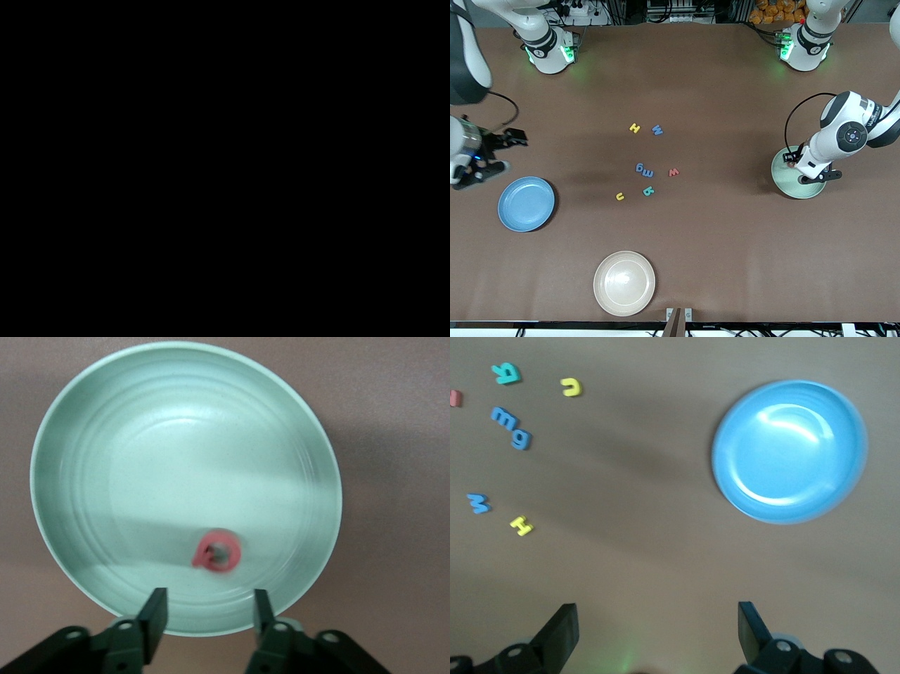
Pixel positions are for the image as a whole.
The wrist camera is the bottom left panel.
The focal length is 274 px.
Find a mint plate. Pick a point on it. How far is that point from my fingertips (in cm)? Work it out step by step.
Where the fingertips would meet: pixel (209, 611), depth ~ 16.4 cm
Mint plate: pixel (84, 443), depth ~ 18.1 cm
Forward = object depth - fingertip depth = 18.1 - 16.4 = 1.7 cm
Right of the fingertips ~ -8.5 cm
Down from the fingertips ~ -10.6 cm
Distance = sqrt(forward**2 + right**2 + down**2) = sqrt(1.7**2 + (-8.5)**2 + (-10.6)**2) = 13.7 cm
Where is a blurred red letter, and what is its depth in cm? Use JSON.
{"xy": [218, 551], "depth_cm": 20.7}
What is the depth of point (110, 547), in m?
0.210
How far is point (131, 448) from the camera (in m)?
0.184
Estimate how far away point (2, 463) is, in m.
0.196
